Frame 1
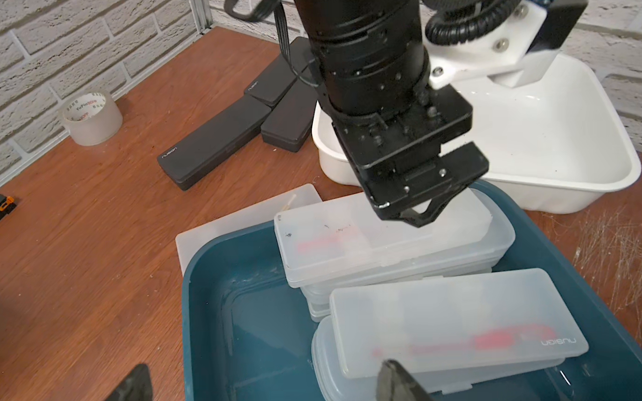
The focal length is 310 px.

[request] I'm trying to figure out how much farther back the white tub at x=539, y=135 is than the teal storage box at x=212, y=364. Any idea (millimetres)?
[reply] 223 mm
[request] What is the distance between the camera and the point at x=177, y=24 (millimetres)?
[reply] 735 mm
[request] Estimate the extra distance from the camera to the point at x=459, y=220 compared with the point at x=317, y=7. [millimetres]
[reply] 168 mm
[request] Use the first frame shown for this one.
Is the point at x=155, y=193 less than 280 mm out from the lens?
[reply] no
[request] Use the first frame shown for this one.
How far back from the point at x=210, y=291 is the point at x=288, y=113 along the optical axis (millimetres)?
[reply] 186 mm
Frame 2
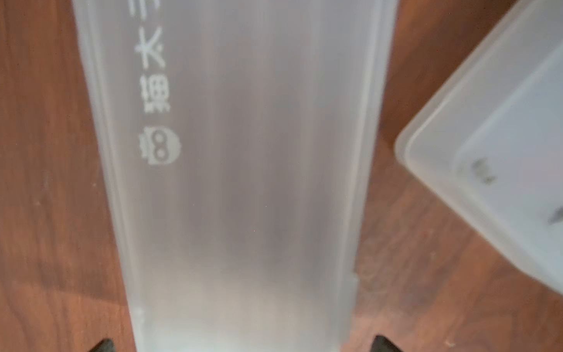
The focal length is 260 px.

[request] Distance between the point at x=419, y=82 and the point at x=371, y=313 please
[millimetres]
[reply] 90 mm
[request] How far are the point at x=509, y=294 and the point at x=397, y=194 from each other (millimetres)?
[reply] 66 mm
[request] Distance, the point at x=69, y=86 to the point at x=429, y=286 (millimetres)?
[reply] 160 mm
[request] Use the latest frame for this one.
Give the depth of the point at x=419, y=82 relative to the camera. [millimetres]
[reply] 95 mm
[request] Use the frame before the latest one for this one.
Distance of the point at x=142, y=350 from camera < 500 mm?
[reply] yes
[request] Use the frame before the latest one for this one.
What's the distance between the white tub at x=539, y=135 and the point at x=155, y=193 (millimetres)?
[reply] 576 mm
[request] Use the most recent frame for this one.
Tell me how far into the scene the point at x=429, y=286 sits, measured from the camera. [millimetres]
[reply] 116 mm
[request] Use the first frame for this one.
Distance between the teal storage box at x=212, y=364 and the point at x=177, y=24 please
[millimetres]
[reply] 754 mm
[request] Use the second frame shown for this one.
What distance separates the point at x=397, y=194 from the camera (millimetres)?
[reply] 105 mm
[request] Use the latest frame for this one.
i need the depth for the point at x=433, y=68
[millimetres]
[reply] 94 mm
